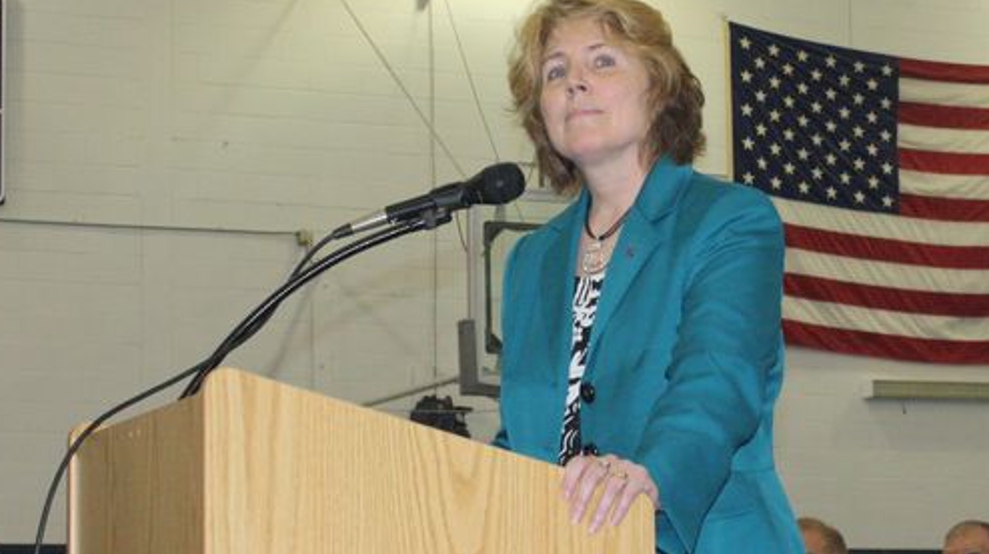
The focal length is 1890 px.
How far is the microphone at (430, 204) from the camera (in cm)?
228.9
